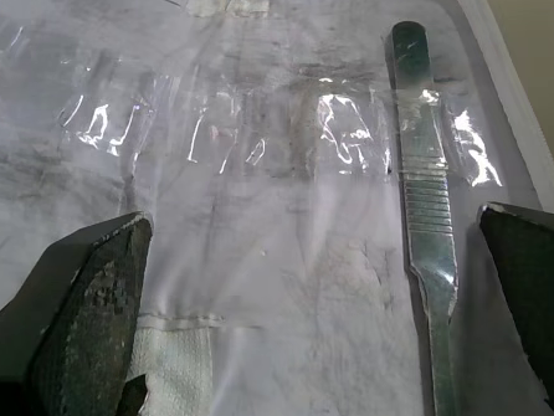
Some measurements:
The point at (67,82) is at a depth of 11.7 cm.
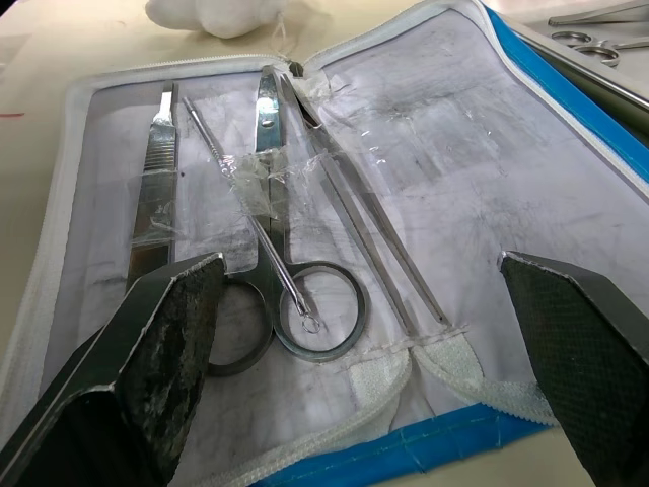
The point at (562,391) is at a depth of 7.6 cm.
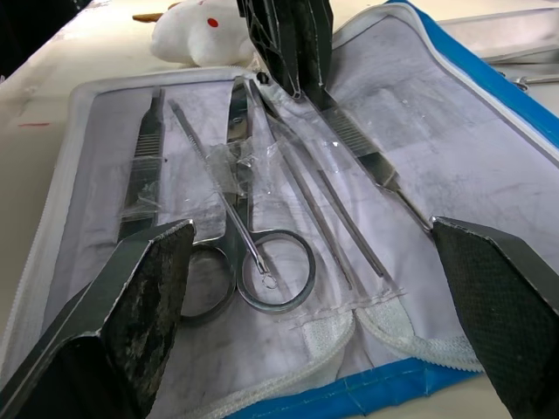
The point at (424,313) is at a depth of 9.0 cm.
